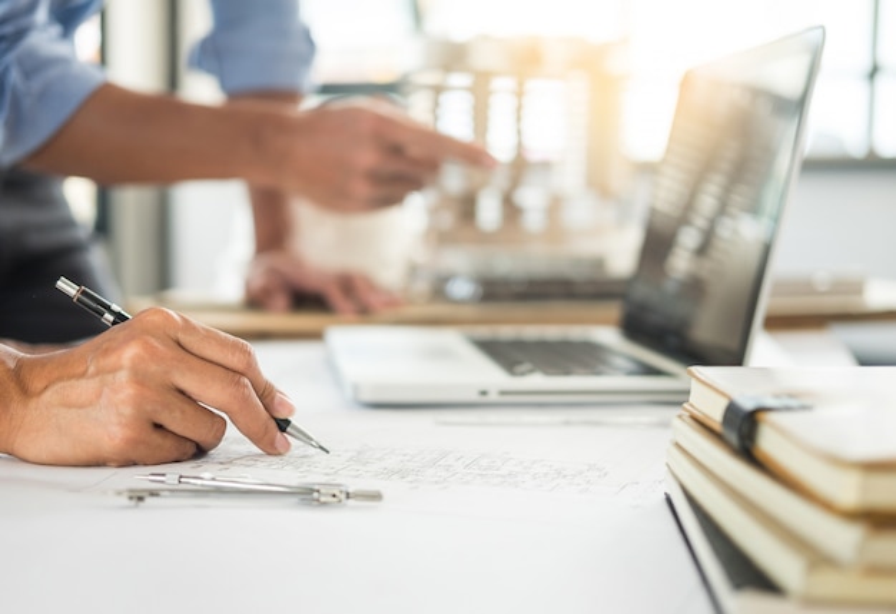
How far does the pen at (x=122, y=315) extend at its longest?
15.2cm
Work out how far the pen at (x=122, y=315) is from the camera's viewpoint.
74.1cm
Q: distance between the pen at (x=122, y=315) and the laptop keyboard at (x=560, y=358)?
30.1cm
